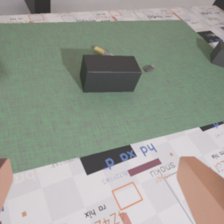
the plug at [149, 68] vs the box at [109, 73], which is further away
The plug.
Is it the case that the battery at [102, 51] lies farther from the camera than point [173, 148]?
Yes.
Can you measure the battery at [102, 51] to the box at [109, 73]?
Approximately 111 mm.
the depth at point [200, 80]?
Approximately 451 mm.
